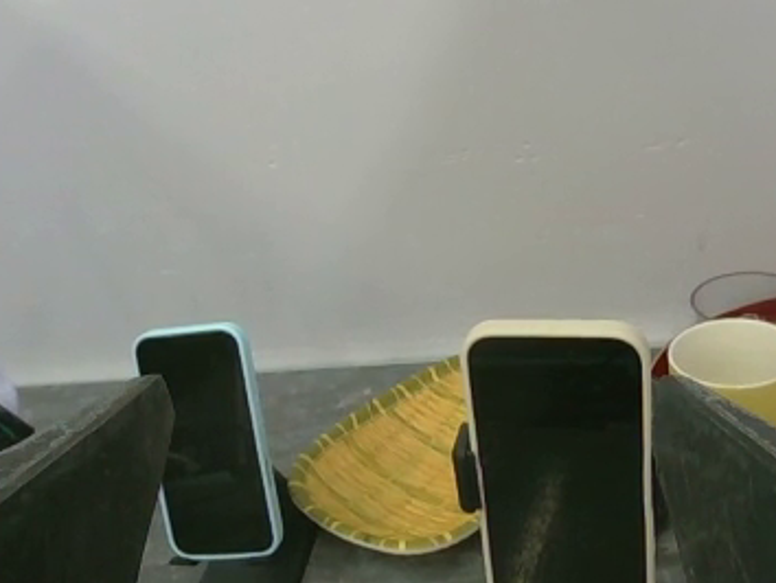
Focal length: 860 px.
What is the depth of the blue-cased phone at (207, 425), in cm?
56.3
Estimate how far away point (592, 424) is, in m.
0.347
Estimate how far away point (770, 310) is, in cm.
73.1
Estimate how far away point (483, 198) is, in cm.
76.3
